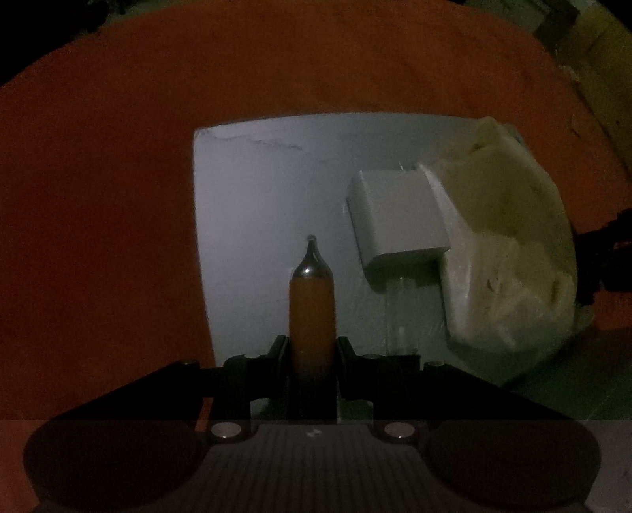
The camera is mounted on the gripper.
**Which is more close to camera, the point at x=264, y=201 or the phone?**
phone not found

**Estimate the distance from the camera to the point at x=520, y=240. Use inches.**
5.8 inches

**Find an orange pen and give the pixel.**
x=312, y=312

